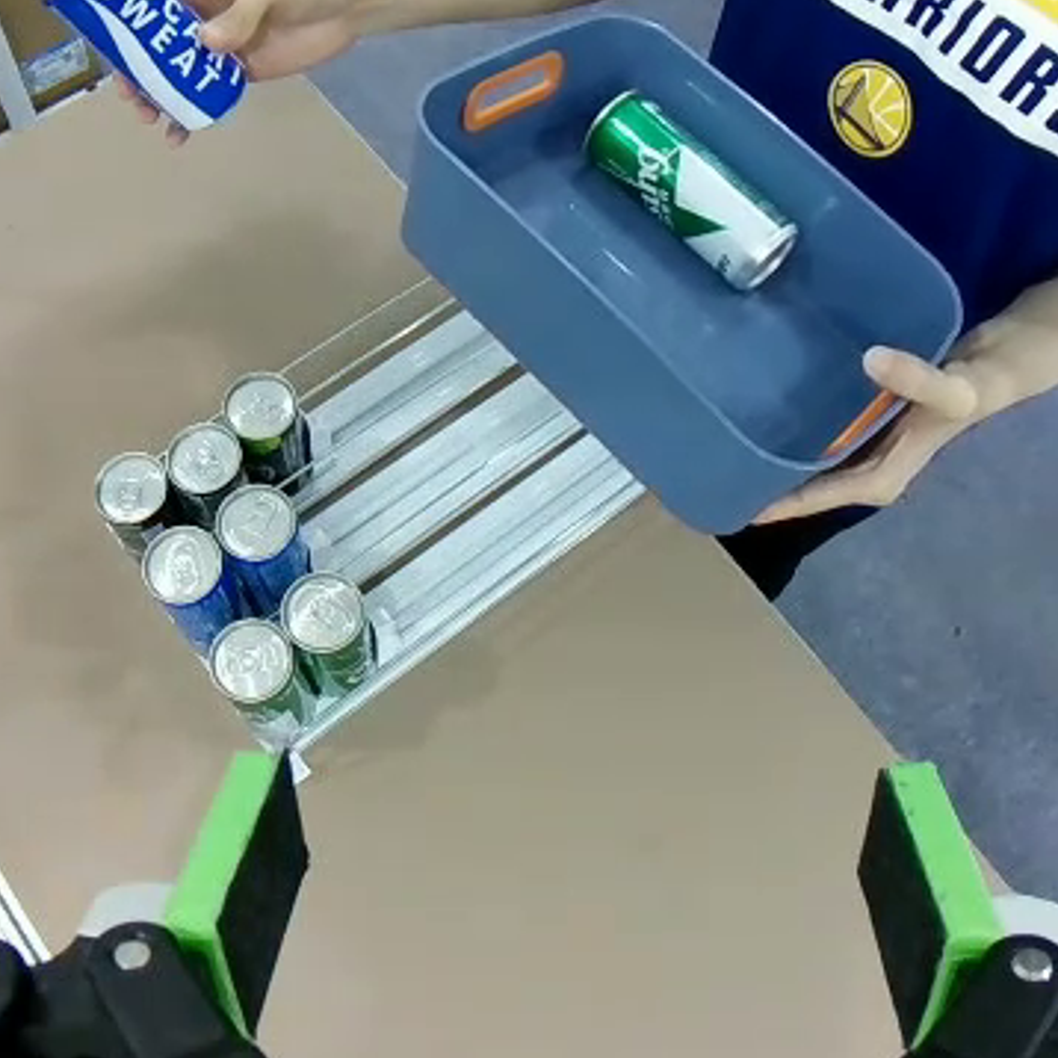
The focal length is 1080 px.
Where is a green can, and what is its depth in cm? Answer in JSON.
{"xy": [642, 149], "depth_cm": 62.3}
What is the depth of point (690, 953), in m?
0.691
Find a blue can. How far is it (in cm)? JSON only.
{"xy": [184, 565], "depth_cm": 67.8}
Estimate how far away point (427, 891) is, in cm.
72.0
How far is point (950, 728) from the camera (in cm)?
163.2
